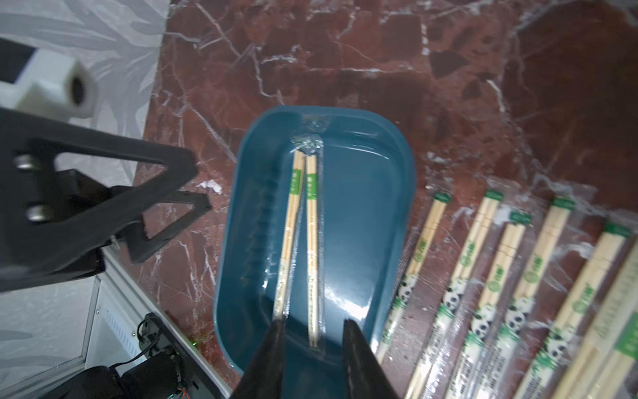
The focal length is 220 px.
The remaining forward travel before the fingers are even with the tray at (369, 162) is 15.8 cm.
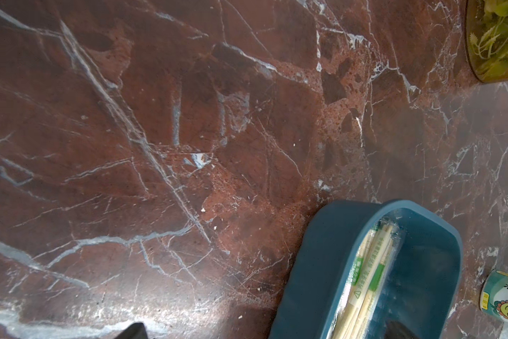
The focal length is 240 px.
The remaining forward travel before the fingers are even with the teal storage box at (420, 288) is 12.1 cm.
